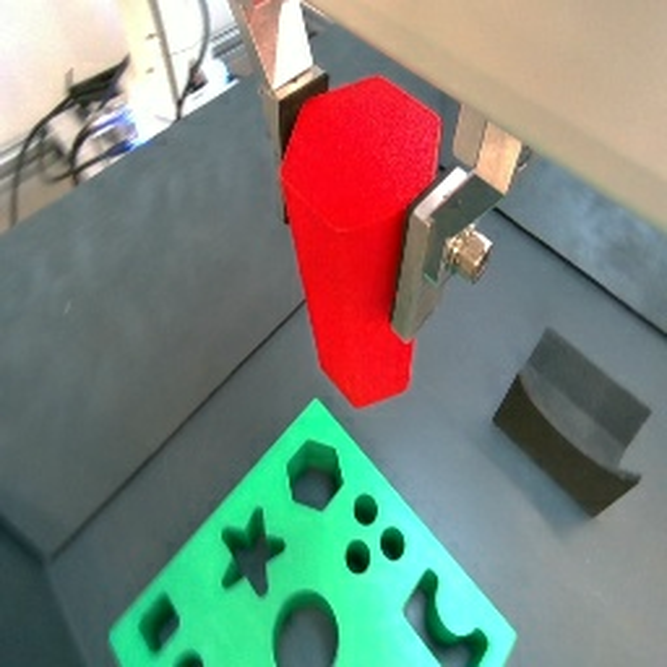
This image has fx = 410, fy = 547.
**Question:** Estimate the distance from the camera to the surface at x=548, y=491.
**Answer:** The z-distance from the camera to the surface at x=548, y=491 is 42.6 cm.

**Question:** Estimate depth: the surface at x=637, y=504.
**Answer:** The camera sees the surface at x=637, y=504 at a depth of 42.1 cm.

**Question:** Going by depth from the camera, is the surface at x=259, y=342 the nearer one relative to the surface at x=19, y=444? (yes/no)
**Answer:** no

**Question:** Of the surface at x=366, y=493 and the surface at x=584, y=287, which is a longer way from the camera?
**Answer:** In terms of distance to the camera, between the surface at x=366, y=493 and the surface at x=584, y=287 the larger belongs to the surface at x=584, y=287.

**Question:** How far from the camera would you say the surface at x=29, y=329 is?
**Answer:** The camera sees the surface at x=29, y=329 at a depth of 35.7 cm.

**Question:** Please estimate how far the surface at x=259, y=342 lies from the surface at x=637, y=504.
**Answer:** Straight-line distance, the surface at x=259, y=342 to the surface at x=637, y=504: 43.1 cm.

